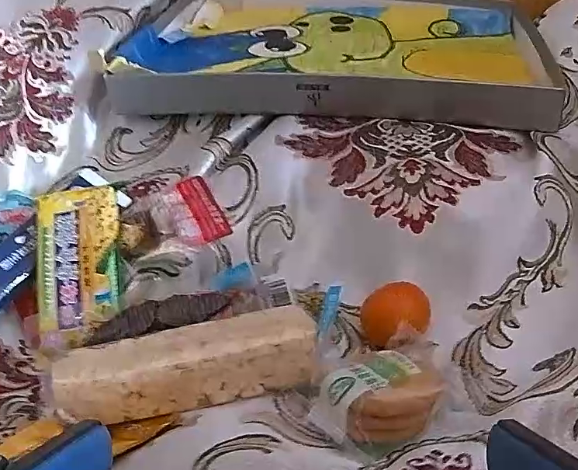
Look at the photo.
Tell me how far into the scene the long pale rice bar at (185, 368) sits, measured from the camera.
[A] 25 cm
[B] 7 cm
[C] 46 cm
[D] 14 cm
=> [A]
Tell me how far into the scene the grey tray at (332, 100) sits, measured from the camera.
[A] 120 cm
[B] 204 cm
[C] 70 cm
[D] 41 cm
=> [D]
Tell me how far into the scene the spot at pixel (25, 47) sits, measured from the camera.
[A] 47 cm
[B] 82 cm
[C] 27 cm
[D] 143 cm
=> [A]
Tell me how far into the scene the spot at pixel (316, 24) sits, measured from the camera.
[A] 218 cm
[B] 140 cm
[C] 91 cm
[D] 58 cm
=> [D]
